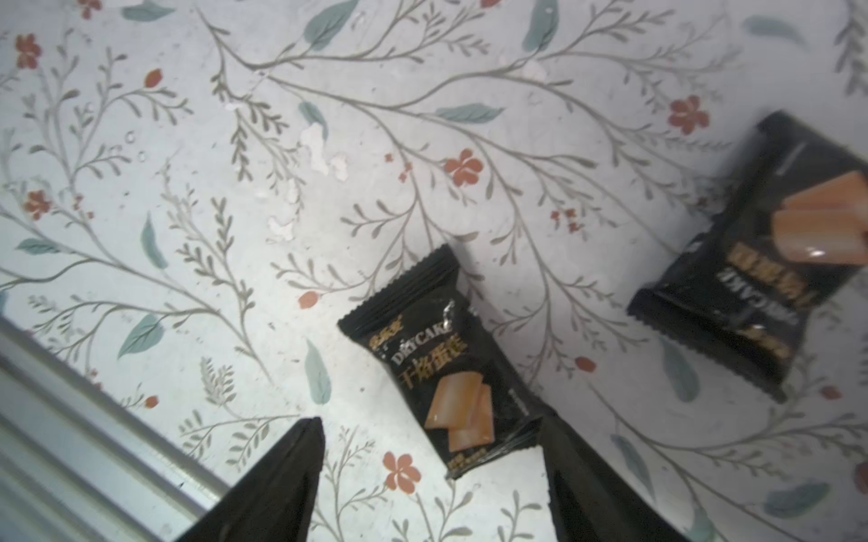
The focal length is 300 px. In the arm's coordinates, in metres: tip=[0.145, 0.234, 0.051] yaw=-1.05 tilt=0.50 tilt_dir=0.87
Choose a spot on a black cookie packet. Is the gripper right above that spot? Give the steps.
Black cookie packet: at (477, 411)
Going straight down, the gripper lands at: (442, 406)
Error right in the image: about 0.014 m
Error up in the image: about -0.002 m
Image right, in the arm's axes = (cos(yaw), sin(yaw)) = (cos(-1.05), sin(-1.05)) = (0.498, -0.867)
Image up, in the arm's axes = (-sin(yaw), cos(yaw)) = (0.867, 0.498)
Move = error right * image right + error up * image up = 0.014 * (0.498, -0.867) + (-0.002) * (0.867, 0.498) = (0.005, -0.013) m
Target = tip + move = (0.145, 0.234) + (0.005, -0.013) = (0.150, 0.221) m
Distance to move = sqrt(0.005^2 + (-0.013)^2) = 0.014 m
Lined up (within 0.02 m)? 0.014 < 0.02, so yes
